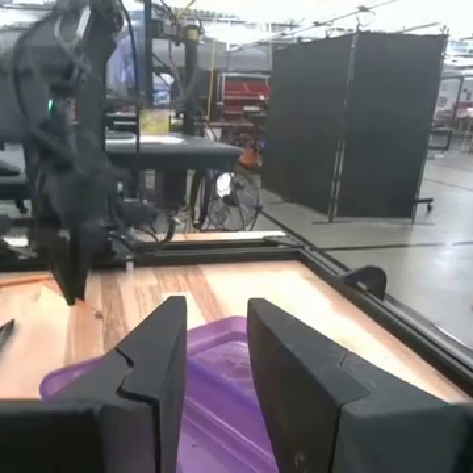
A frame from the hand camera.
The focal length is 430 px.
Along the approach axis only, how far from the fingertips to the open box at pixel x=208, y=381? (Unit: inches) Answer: Roughly 9.0 in.
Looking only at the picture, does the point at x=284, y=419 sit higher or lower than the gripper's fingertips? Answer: Lower.
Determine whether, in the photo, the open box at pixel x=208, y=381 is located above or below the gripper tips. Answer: Below.
